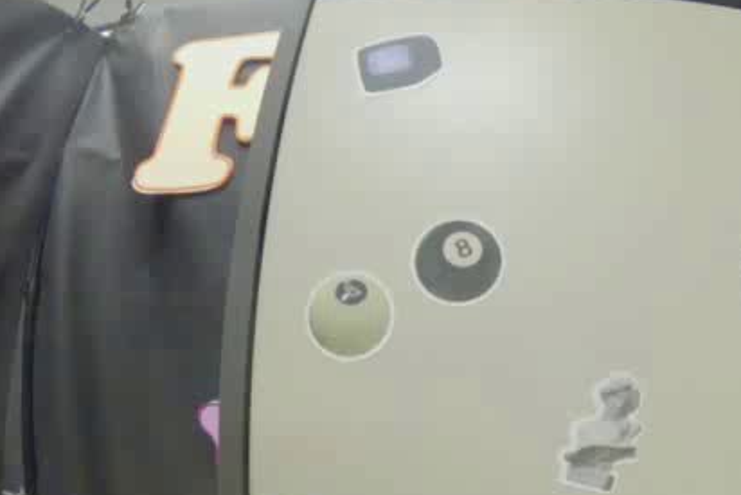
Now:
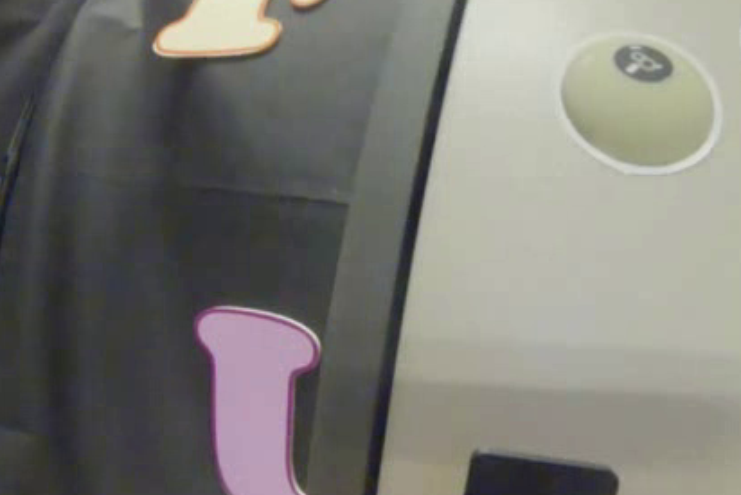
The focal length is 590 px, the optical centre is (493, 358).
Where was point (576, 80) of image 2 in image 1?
[315, 308]
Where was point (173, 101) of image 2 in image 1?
[157, 228]
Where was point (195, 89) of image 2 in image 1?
[172, 217]
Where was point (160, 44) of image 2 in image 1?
[137, 181]
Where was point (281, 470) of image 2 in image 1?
out of view
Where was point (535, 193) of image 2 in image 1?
[299, 378]
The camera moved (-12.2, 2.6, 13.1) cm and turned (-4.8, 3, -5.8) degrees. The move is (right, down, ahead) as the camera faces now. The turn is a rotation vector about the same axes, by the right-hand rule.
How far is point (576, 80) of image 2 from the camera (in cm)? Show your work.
In image 1: (315, 308)
Lens distortion: too large to triangulate
Estimated depth: about 14.5 cm
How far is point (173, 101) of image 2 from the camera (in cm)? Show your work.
In image 1: (157, 228)
Lens distortion: too large to triangulate
Estimated depth: about 56.3 cm
